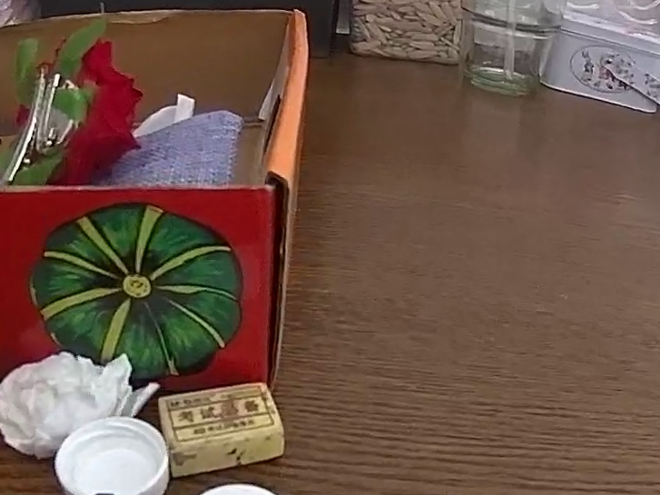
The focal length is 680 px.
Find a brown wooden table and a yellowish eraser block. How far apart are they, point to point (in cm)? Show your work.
Brown wooden table: pixel (553, 329), depth ≈ 23.9 cm
Yellowish eraser block: pixel (221, 429), depth ≈ 18.1 cm
Difference across the image ≈ 12.1 cm
Depth difference = 23.9 - 18.1 = 5.8 cm
Total distance = √(difference across the image² + depth difference²) = √(12.1² + 5.8²) = 13.4 cm
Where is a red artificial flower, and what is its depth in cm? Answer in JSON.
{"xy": [99, 111], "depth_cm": 21.2}
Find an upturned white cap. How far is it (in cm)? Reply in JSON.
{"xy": [113, 470], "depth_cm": 17.0}
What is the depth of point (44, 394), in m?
0.179
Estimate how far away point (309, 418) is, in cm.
20.2
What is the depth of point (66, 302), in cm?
18.3
